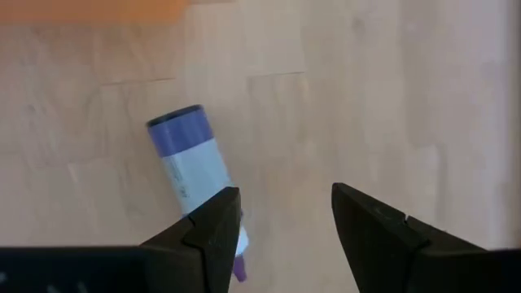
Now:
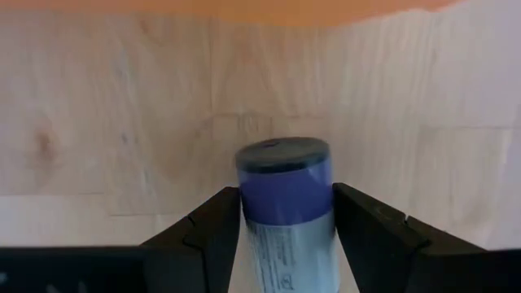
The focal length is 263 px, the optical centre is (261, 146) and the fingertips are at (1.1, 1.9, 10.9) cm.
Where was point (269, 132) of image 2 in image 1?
[143, 94]
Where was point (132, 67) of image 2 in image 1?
[32, 58]
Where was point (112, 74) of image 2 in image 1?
[17, 63]
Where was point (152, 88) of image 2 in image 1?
[50, 71]
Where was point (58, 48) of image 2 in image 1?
out of view
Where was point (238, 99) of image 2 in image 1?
[115, 73]
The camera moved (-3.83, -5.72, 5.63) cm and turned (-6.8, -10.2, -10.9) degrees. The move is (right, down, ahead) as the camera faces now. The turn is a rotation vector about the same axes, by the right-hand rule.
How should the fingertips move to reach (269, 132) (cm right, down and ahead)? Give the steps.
Same point in image 1: (143, 94)
Lens distortion: small
With the camera's turn undone = (143, 94) rotated by (6.8, 10.2, 10.9) degrees = (207, 48)
Disparity in y = 48 - 132 = -84 px
Pixels from centre = 48 - 146 = -98 px
Depth = (focal length × move down - pixels from centre × move ahead) / disparity = (263 × (-5.72) - (-98) × 5.63) / (-84) = (-1504.36 - (-551.74)) / (-84) = -952.62 / (-84) = 11.3 cm
Right of the camera = (x - centre x) × depth / focal length = (269 - 261) × 11.3 / 263 = 0.3 cm
Down from the camera = (y - centre y) × depth / focal length = (132 - 146) × 11.3 / 263 = -0.6 cm
Offset = (right, down, depth) - fingertips = (0.3, -0.6, 11.3) - (1.1, 1.9, 10.9) = (-0.8, -2.5, 0.4) cm
If I closed now, would that point be between the fingertips? no
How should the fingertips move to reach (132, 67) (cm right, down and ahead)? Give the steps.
Same point in image 1: (32, 58)
Lens distortion: small
With the camera's turn undone = (32, 58) rotated by (6.8, 10.2, 10.9) degrees = (115, 0)
Disparity in y = 0 - 67 = -67 px
Pixels from centre = 0 - 146 = -146 px
Depth = (focal length × move down - pixels from centre × move ahead) / disparity = (263 × (-5.72) - (-146) × 5.63) / (-67) = (-1504.36 - (-821.98)) / (-67) = -682.38 / (-67) = 10.2 cm
Right of the camera = (x - centre x) × depth / focal length = (132 - 261) × 10.2 / 263 = -5.0 cm
Down from the camera = (y - centre y) × depth / focal length = (67 - 146) × 10.2 / 263 = -3.1 cm
Offset = (right, down, depth) - fingertips = (-5.0, -3.1, 10.2) - (1.1, 1.9, 10.9) = (-6.1, -5.0, -0.7) cm
If I closed now, would that point be between the fingertips? no
